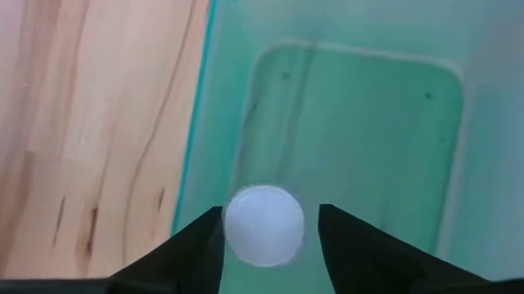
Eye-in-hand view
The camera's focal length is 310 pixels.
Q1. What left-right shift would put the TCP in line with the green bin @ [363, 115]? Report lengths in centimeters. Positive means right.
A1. 5.3

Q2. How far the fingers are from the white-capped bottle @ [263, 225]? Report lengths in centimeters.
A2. 1.4

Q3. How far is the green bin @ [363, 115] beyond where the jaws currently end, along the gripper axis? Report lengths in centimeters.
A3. 6.1

